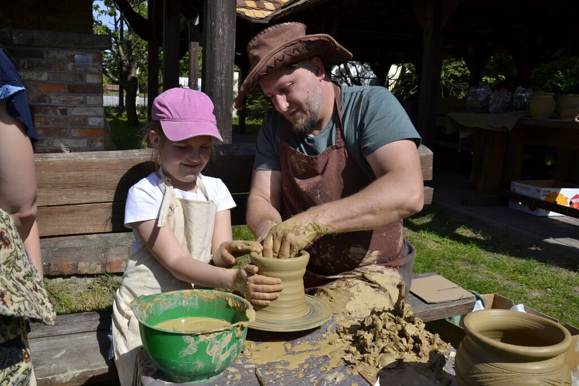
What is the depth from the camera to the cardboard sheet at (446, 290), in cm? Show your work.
Edges: (410, 290), (474, 296)
True size across the line of sight ≈ 37.0 cm
Size in the image = √((474 - 410)² + (296 - 290)²) = 64 px
Focal length ≈ 490 px
Depth = focal length · true size / size in the image = 490 · 37.0 / 64 = 283.3 cm
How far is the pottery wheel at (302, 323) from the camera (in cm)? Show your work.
Edges: (248, 327), (329, 306)
True size across the line of sight ≈ 30.5 cm
Size in the image = √((329 - 248)² + (327 - 306)²) = 84 px
Depth = focal length · true size / size in the image = 490 · 30.5 / 84 = 177.9 cm
